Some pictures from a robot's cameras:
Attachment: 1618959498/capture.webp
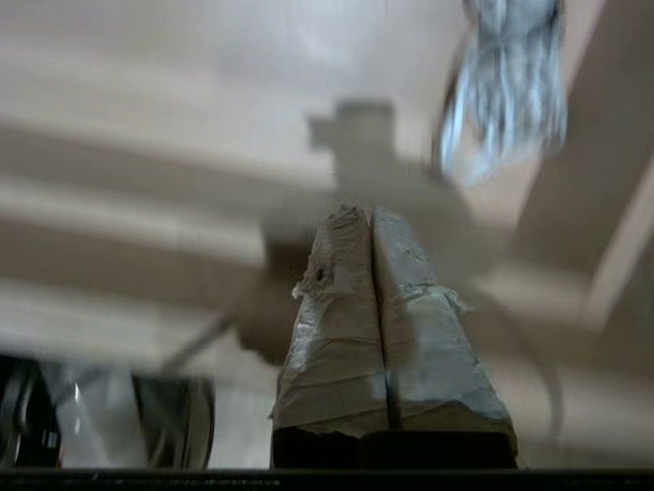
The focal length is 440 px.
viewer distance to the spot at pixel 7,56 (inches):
11.8
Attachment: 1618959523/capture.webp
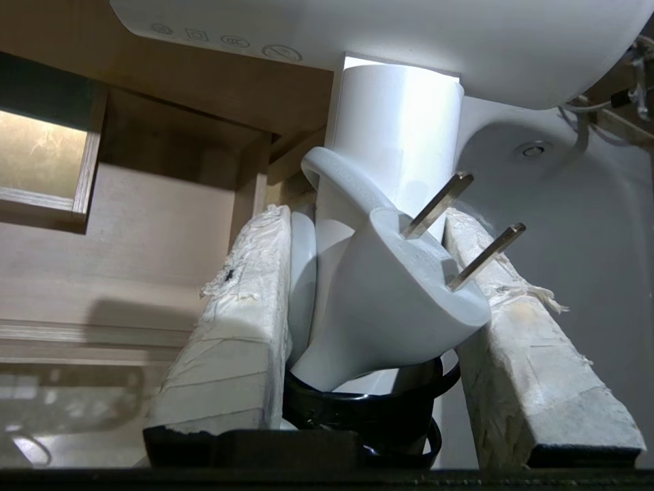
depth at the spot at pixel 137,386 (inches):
37.1
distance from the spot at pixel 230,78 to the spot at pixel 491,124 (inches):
19.2
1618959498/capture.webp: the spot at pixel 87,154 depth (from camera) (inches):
12.5
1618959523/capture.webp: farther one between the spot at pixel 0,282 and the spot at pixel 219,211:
spot at pixel 219,211
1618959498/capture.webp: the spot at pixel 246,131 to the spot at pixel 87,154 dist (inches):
4.6
